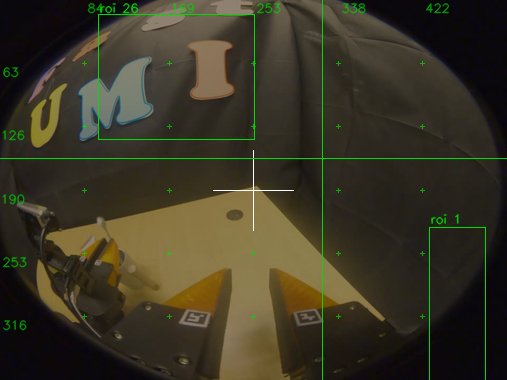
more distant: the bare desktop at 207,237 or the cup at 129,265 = the bare desktop
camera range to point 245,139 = 653 millimetres
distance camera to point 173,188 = 618 millimetres
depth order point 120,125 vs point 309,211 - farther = point 309,211
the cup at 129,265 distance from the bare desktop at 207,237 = 246 millimetres
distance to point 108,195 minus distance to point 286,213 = -321 millimetres
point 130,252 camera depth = 374 millimetres
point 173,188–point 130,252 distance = 333 millimetres
